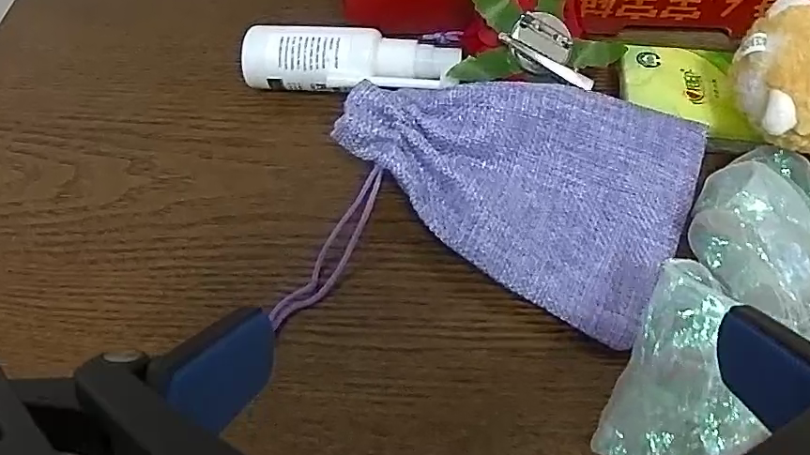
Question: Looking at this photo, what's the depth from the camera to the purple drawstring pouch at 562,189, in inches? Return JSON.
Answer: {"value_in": 10.5}

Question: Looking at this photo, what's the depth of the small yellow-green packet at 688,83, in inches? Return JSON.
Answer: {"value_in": 11.7}

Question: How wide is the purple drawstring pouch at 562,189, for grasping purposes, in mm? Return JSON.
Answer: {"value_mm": 75}

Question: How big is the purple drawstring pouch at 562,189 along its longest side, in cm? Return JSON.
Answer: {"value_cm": 13.4}

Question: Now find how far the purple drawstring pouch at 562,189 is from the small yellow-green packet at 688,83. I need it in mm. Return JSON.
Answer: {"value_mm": 78}

